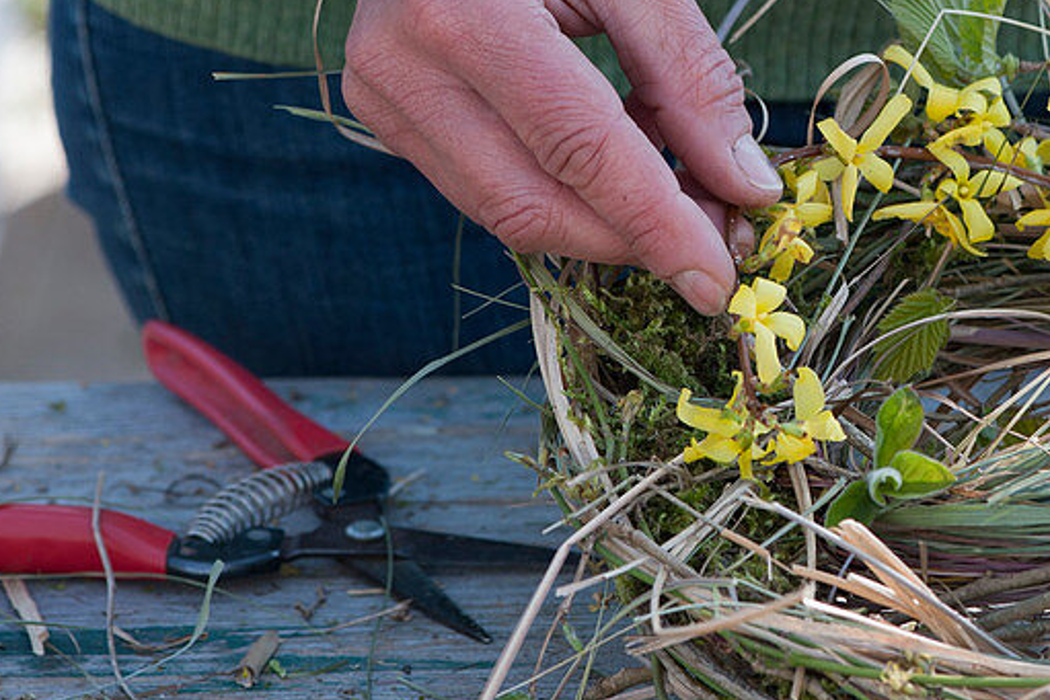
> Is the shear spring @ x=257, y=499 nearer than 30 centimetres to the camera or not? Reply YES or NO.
NO.
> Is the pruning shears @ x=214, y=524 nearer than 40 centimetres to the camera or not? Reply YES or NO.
NO.
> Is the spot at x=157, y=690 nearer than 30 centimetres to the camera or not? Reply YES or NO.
NO.
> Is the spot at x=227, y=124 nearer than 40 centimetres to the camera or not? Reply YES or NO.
NO.
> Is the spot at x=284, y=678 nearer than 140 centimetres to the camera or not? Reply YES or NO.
YES.
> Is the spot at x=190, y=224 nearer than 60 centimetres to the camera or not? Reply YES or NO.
NO.
